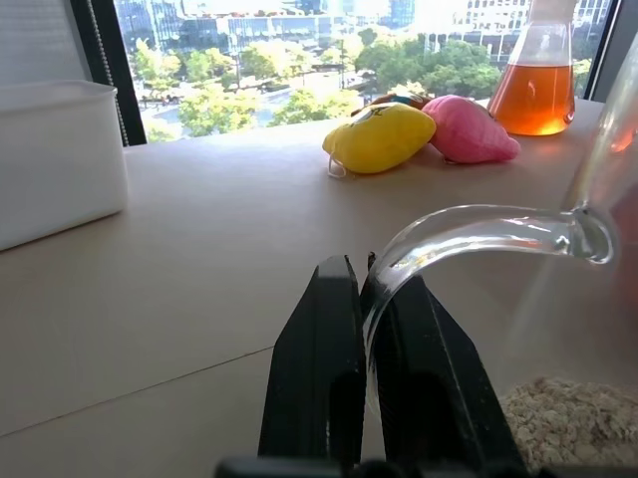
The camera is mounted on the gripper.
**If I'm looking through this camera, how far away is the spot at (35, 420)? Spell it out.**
six inches

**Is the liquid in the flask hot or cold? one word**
Unknown

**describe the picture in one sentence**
A black gripper holds a curved clear handle over a pale tabletop, with plush toys, a flask of orange liquid, a white container and some flaky oat-like material around it, in front of a window looking out on trees and buildings.

